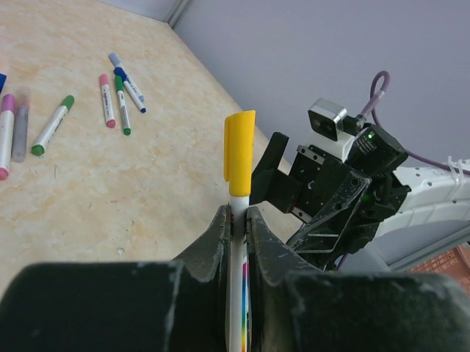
Hey, how wide's the yellow cap located at (239, 138)?
approx. 1.3 cm
Straight-line distance, the green cap located at (69, 100) to the yellow cap located at (239, 138)?
approx. 37.1 cm
Measure the yellow cap located at (239, 138) for me, longest side.
approx. 3.8 cm
what is distance of the yellow cap located at (239, 138) to the camera
approx. 12.8 cm
What's the depth to the green cap located at (69, 100)?
approx. 39.9 cm
